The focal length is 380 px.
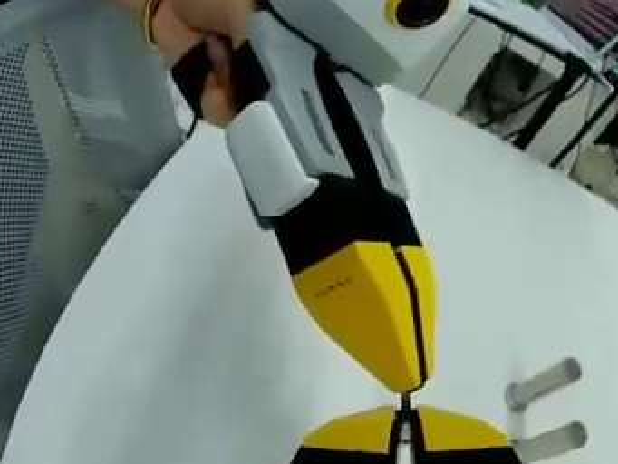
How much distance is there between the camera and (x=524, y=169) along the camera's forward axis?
48.2 cm

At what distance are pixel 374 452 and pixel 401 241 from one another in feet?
0.232

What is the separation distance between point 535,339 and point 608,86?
186.2 centimetres

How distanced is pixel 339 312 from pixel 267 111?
63mm

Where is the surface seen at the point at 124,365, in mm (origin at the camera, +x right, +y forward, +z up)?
(-114, 202, -77)

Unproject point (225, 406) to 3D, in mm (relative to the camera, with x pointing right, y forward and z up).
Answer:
(-52, 205, -100)

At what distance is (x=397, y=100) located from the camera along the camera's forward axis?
490 mm

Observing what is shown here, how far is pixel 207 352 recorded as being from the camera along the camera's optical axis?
223 millimetres

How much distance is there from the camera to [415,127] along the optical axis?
45.6 centimetres

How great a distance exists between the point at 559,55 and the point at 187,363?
60.6 centimetres

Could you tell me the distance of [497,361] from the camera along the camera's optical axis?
268mm

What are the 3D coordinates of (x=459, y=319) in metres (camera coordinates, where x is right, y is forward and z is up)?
(0.119, 0.286, -0.071)

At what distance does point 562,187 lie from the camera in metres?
0.489

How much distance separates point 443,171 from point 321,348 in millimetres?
265

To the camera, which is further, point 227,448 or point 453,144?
point 453,144

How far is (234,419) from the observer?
0.659ft

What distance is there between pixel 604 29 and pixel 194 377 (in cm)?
69.3

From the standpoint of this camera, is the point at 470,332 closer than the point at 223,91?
No

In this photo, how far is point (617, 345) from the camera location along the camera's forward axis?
31.1 centimetres

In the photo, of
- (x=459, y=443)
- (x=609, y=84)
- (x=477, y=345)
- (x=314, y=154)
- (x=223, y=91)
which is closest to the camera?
(x=459, y=443)

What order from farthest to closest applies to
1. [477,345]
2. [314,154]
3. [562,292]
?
[562,292]
[477,345]
[314,154]

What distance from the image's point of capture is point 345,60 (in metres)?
0.140

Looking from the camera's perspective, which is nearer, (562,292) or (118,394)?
(118,394)
